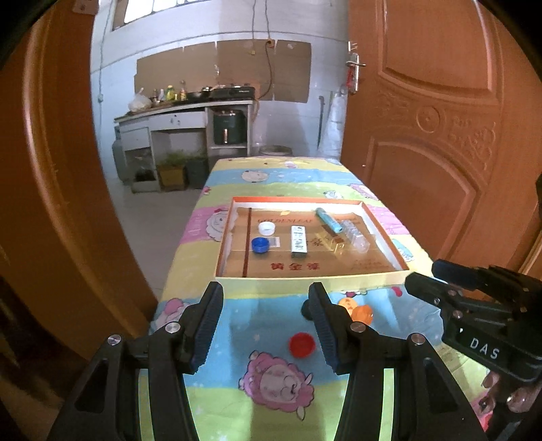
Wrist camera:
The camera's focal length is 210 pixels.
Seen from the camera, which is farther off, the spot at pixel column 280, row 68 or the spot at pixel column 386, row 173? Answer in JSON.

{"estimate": "spot at pixel column 280, row 68"}

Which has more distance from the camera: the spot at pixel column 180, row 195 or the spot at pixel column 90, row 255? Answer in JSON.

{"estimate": "spot at pixel column 180, row 195"}

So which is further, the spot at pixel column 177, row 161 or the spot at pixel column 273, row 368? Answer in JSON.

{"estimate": "spot at pixel column 177, row 161"}

